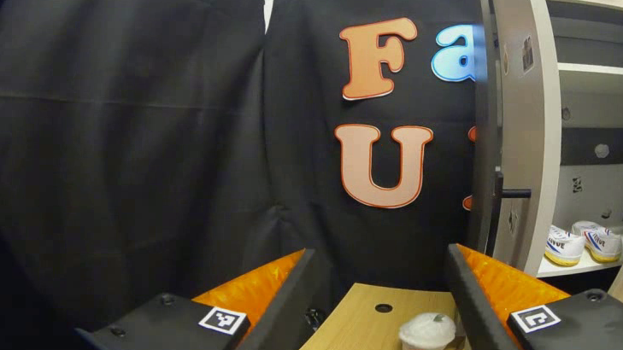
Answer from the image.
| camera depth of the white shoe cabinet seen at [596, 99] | 0.389 m |
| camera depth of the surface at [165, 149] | 0.723 m |
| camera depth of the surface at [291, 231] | 1.083 m |
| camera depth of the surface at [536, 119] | 0.182 m |
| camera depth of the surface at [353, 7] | 0.859 m |
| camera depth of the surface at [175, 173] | 0.757 m |
